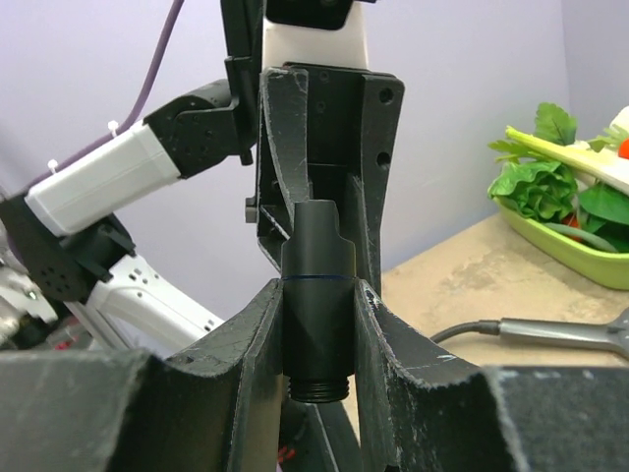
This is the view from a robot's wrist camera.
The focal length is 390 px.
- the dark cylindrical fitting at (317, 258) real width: 0.9 in
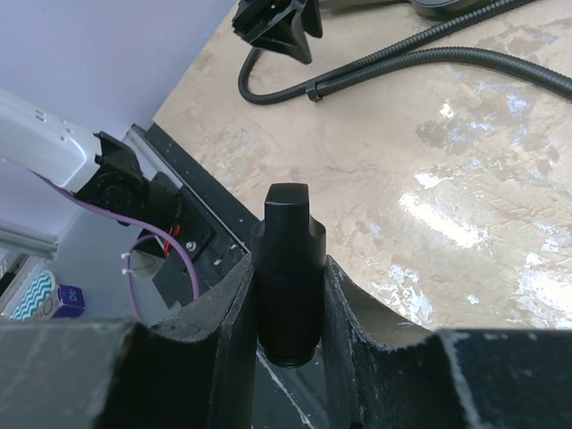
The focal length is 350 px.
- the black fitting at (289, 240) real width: 0.9 in
